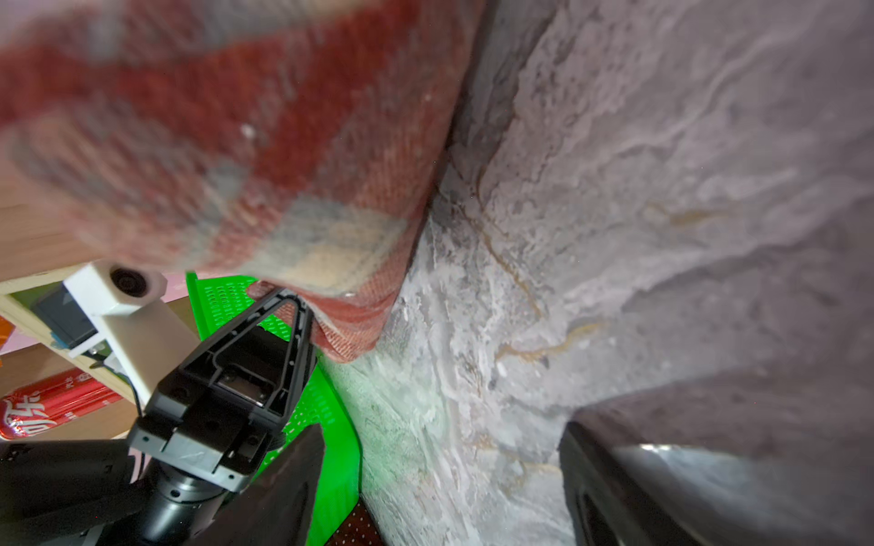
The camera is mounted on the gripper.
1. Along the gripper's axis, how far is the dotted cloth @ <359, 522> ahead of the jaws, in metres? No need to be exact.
0.17
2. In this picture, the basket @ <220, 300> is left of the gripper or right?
left
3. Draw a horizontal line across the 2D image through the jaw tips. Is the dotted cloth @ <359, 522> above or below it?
below
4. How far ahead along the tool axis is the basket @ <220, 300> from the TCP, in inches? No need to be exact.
10
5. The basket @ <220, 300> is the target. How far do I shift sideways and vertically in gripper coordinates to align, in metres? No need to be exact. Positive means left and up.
0.26, -0.11
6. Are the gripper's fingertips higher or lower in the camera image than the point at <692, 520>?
higher
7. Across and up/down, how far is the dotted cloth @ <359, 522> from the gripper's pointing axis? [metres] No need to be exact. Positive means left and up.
0.11, -0.39
